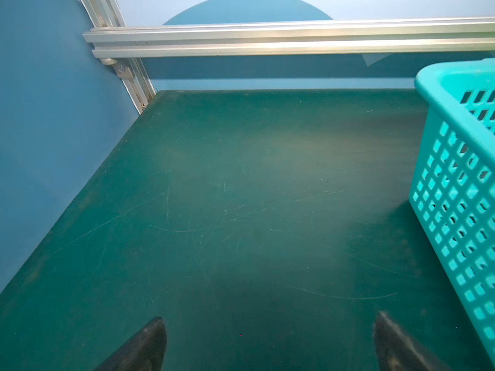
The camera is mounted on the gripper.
Which way is the green basket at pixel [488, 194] from the fingertips, left or right, and how far? [mm] Answer: 121mm to the right.
Along the gripper's pointing direction, how far is the fingertip plane from the green basket? [mm] Answer: 38mm.
What vertical correction in the tool frame aligns the tool tip with the green basket? [mm] Answer: 37mm up.
